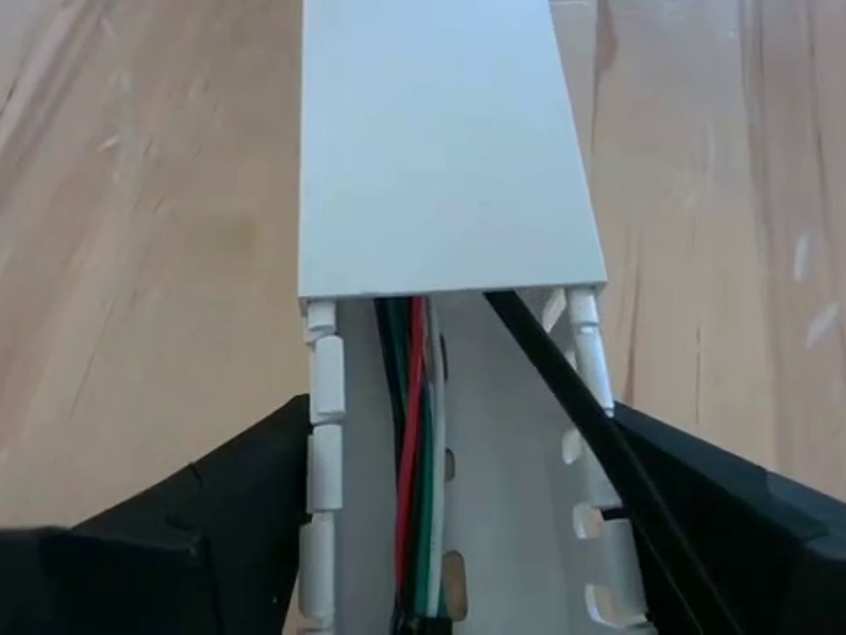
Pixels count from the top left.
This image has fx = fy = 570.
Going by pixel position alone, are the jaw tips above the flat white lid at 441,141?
nope
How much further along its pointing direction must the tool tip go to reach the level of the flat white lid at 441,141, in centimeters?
about 1.0 cm
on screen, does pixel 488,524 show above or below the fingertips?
below
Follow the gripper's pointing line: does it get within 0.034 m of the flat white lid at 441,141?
nope
